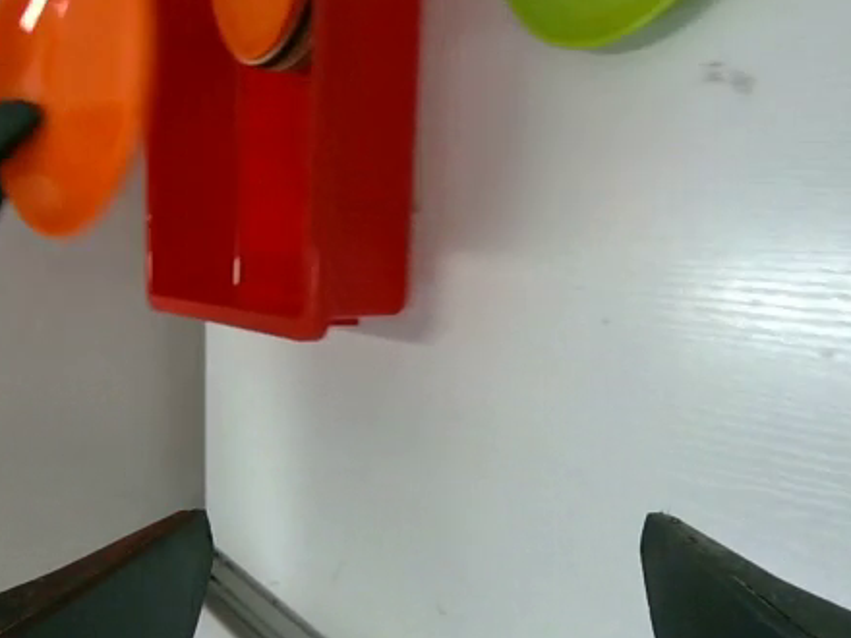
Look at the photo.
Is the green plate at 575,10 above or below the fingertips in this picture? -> above
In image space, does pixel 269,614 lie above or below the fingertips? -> below
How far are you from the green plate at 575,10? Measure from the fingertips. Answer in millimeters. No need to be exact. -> 302
